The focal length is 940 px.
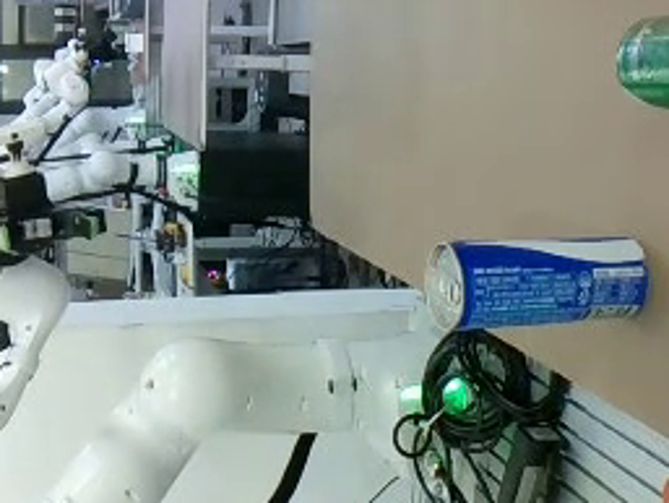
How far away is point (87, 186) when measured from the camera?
3.062m

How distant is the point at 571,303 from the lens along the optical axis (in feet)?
1.789

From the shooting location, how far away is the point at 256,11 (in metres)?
4.645

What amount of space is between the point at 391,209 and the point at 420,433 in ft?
0.911

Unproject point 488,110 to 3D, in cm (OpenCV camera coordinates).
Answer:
(12.6, -11.7, 76.9)

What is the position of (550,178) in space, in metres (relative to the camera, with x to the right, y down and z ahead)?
(0.157, -0.054, 0.676)

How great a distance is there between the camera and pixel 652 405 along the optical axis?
0.562 metres

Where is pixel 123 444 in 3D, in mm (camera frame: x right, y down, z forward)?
(-236, 212, 1017)

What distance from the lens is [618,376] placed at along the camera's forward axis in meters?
0.601

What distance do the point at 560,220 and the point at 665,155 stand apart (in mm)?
135

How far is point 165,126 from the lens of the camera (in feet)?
11.115

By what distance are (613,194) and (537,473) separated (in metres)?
0.420

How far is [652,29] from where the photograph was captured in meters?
0.479

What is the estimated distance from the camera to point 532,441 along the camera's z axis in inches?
36.22

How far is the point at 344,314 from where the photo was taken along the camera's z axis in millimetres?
2125
